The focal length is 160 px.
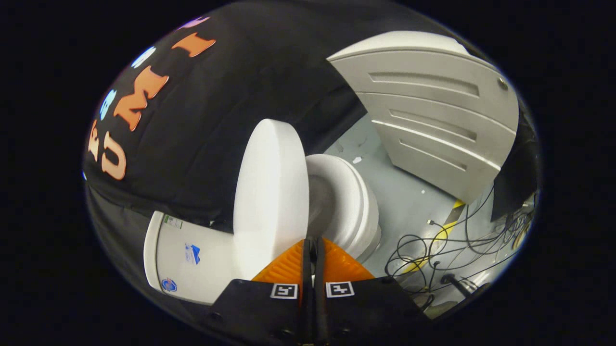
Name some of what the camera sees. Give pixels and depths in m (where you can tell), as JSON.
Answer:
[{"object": "yellow strip", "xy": [443, 232]}, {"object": "seat", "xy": [344, 199]}, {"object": "grey floor", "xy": [409, 202], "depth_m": 0.571}, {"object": "white toilet lid", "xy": [269, 192]}, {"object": "tank", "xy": [187, 254]}]

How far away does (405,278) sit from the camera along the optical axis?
1.305 ft

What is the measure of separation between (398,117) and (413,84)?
157 millimetres

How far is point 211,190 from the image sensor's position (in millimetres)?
911

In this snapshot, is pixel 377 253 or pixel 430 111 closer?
pixel 430 111

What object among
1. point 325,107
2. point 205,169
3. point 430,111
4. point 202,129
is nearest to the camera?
point 430,111

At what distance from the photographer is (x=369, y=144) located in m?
0.859

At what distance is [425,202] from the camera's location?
1.721 feet

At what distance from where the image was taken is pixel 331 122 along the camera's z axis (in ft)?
3.485

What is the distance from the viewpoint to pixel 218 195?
3.164 ft

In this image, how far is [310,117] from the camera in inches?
37.85

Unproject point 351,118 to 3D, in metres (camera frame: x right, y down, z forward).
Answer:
(0.297, -0.528, 1.094)

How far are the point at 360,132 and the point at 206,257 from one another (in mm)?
1077

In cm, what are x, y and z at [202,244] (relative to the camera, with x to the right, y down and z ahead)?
(-35.2, 24.0, 37.3)

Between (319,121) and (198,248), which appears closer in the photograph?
(198,248)

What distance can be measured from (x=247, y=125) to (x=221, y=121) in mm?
156

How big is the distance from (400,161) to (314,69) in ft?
2.577

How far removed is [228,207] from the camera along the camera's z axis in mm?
1072
